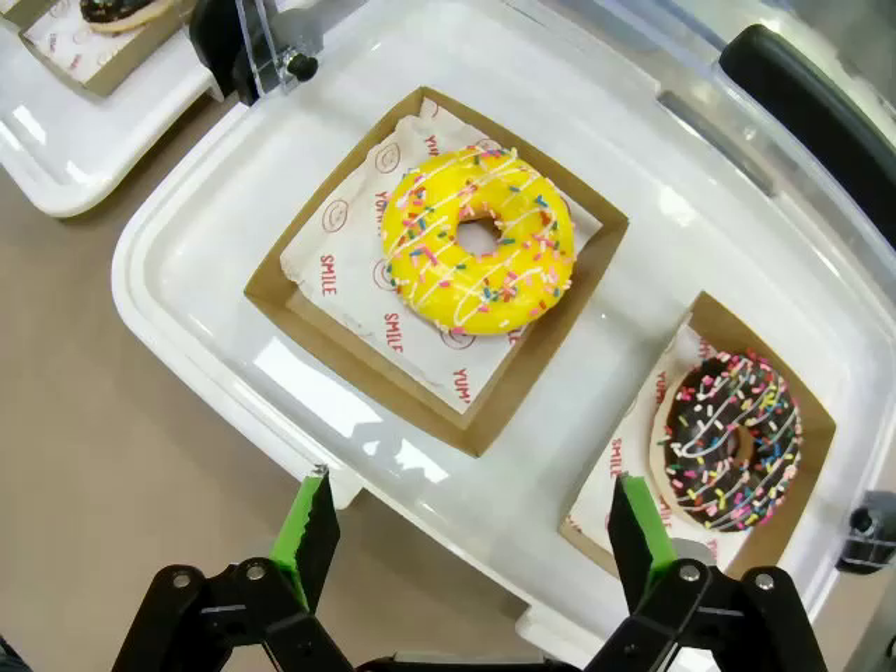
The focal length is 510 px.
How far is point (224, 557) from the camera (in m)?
0.224
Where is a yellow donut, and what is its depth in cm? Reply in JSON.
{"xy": [493, 293], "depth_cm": 22.4}
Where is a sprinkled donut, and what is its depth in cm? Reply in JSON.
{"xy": [725, 440], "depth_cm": 22.0}
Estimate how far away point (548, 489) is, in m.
0.243
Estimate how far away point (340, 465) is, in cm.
21.9
